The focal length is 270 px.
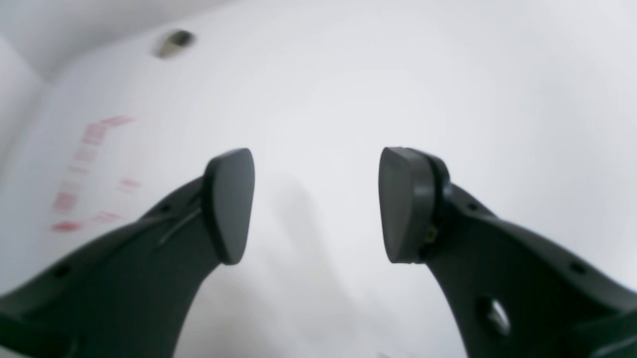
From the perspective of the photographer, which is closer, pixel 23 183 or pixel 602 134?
pixel 602 134

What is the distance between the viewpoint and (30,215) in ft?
0.986

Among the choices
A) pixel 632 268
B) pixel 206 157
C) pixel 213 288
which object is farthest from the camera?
pixel 206 157

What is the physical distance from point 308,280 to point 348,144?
0.118 m

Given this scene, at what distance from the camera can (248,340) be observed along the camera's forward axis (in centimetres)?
17.7

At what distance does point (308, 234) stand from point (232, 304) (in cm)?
7.3

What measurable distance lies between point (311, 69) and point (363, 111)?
0.094 meters

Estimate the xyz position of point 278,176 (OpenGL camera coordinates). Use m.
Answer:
(-0.040, 0.005, -0.241)

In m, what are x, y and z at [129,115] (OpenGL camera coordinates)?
(-0.256, 0.088, -0.353)

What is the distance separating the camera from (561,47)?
0.732ft

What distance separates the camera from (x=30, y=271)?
0.847 feet

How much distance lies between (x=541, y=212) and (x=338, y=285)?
0.459 feet

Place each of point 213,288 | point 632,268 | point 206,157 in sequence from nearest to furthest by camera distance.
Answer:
1. point 632,268
2. point 213,288
3. point 206,157

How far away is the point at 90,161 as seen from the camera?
0.322 metres

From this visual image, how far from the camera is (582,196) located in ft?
0.560

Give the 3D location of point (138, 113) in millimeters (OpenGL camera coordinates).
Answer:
(-242, 89, -350)

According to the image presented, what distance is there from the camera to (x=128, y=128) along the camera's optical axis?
338mm

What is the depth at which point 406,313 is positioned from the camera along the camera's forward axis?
0.162 metres

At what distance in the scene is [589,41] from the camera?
0.716 feet

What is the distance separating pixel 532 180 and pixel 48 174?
50.7 cm

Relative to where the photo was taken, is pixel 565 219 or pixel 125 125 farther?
pixel 125 125

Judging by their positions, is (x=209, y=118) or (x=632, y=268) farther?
(x=209, y=118)

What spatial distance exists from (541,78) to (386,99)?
0.123 m
